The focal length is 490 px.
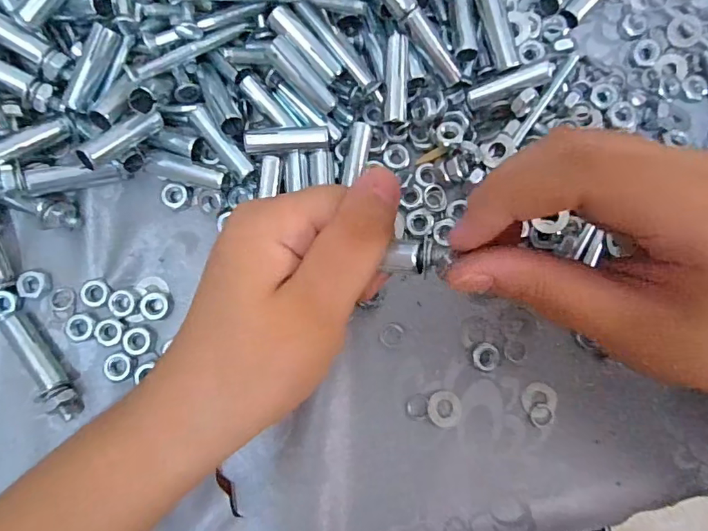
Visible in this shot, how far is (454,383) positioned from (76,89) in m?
0.22

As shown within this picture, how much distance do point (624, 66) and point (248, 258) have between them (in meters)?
0.23

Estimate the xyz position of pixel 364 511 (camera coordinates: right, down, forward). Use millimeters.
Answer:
(5, 113, 227)

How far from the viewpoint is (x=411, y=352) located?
23.8cm

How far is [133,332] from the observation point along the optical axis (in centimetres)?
23.0

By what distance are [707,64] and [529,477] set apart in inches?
8.89

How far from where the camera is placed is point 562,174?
5.25 inches

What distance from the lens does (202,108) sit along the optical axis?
8.95 inches

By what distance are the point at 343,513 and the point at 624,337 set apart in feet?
0.48

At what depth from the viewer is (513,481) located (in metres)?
0.23

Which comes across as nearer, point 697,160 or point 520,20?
point 697,160

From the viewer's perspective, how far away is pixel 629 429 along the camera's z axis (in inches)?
9.39

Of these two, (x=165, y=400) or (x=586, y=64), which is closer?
(x=165, y=400)

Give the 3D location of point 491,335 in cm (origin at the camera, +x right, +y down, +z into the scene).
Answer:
(6.6, 3.4, 23.9)

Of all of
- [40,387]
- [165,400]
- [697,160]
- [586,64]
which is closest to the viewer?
[697,160]

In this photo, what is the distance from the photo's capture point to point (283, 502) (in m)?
0.23

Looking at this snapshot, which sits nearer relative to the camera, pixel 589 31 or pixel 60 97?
pixel 60 97

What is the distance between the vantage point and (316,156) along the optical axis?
9.11 inches

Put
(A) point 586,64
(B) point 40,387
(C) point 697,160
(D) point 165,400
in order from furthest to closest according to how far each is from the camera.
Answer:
(A) point 586,64 > (B) point 40,387 > (D) point 165,400 > (C) point 697,160

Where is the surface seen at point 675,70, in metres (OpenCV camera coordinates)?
(0.166, -0.101, 0.256)

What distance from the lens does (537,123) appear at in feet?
0.80

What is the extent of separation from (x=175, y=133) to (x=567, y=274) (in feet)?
0.61

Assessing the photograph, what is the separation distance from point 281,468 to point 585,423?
0.14 metres
